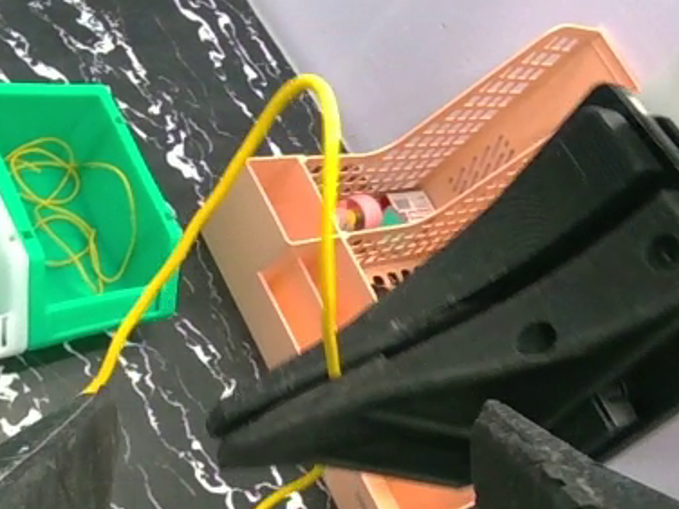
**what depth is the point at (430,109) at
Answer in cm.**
88.4 centimetres.

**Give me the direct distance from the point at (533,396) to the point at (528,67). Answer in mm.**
618 millimetres.

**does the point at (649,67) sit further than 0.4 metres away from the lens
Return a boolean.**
True

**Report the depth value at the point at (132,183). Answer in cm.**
58.2 centimetres.

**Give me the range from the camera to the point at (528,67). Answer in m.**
0.760 metres.

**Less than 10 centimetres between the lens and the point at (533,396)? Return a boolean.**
False

